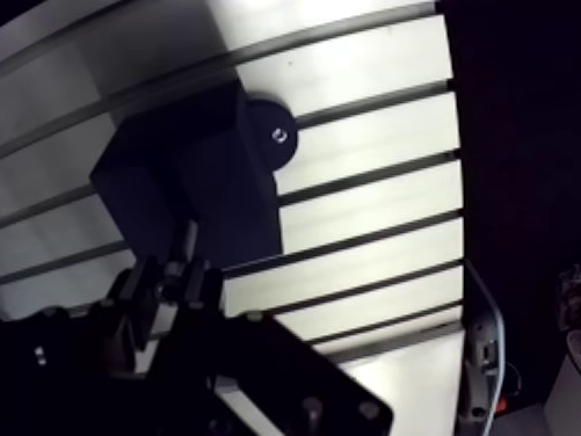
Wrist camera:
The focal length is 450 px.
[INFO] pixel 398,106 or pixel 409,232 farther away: pixel 409,232
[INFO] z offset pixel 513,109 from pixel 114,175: 1113 mm
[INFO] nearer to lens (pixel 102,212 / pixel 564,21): pixel 102,212
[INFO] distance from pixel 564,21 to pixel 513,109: 359 mm
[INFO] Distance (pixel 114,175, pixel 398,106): 170 mm
